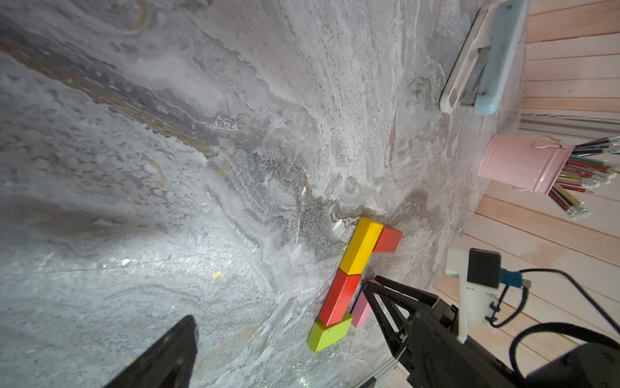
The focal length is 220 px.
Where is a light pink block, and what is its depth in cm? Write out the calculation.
Pixel: (360, 313)
Opposite edges: (354, 326), (366, 299)
Size in pixels = sqrt((366 - 354)**2 + (326 - 299)**2) = 30 px
Real size ~ 4.1 cm
Distance from the camera = focal length * real size / size in pixels = 220 * 4.1 / 30 = 30.1 cm
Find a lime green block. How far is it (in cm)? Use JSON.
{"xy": [325, 336], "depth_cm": 24.7}
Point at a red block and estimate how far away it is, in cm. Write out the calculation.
Pixel: (345, 283)
Opposite edges: (327, 325), (349, 275)
Size in pixels = sqrt((349 - 327)**2 + (325 - 275)**2) = 55 px
Real size ~ 5.9 cm
Distance from the camera = focal length * real size / size in pixels = 220 * 5.9 / 55 = 23.6 cm
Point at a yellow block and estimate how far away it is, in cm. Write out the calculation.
Pixel: (369, 228)
Opposite edges: (348, 274), (372, 220)
Size in pixels = sqrt((372 - 348)**2 + (274 - 220)**2) = 59 px
Real size ~ 5.9 cm
Distance from the camera = focal length * real size / size in pixels = 220 * 5.9 / 59 = 22.0 cm
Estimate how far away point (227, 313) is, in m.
0.159
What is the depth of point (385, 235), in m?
0.252
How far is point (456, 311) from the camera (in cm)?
24.7
